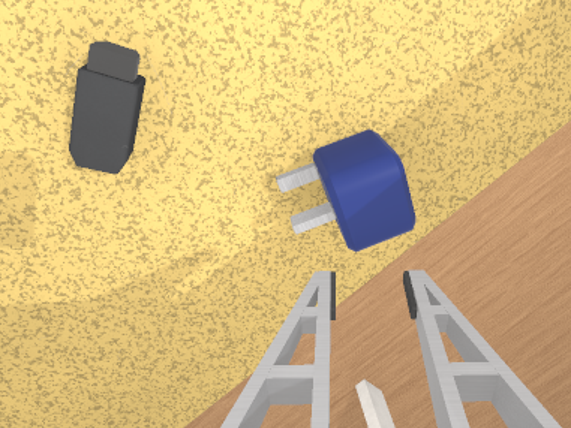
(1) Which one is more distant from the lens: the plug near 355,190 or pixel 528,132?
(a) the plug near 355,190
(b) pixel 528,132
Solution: (b)
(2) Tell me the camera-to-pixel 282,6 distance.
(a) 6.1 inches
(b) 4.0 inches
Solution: (a)
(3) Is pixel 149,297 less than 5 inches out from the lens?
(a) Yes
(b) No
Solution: (b)
